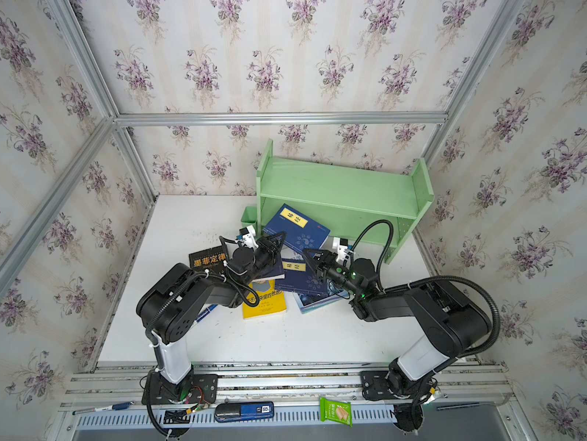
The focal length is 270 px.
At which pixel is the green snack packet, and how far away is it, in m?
(340, 412), 0.700 m
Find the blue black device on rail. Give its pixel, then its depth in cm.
(226, 411), 66.1 cm
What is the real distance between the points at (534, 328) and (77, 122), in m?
1.396
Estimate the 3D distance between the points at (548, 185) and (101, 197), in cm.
130.1
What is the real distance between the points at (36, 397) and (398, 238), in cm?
110.7
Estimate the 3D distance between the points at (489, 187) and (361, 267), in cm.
52.2
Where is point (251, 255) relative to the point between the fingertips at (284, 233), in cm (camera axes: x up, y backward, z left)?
-5.0, 15.8, 9.4
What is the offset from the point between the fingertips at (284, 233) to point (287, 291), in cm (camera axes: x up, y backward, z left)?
-20.0, -4.6, -1.1
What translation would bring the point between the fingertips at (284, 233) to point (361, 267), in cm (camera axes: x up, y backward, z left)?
-8.1, 16.7, -19.3
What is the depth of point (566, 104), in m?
0.631
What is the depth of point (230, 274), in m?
0.721
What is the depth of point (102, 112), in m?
0.914
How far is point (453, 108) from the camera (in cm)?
95.1
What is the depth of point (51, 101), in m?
0.728
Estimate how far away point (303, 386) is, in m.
0.758
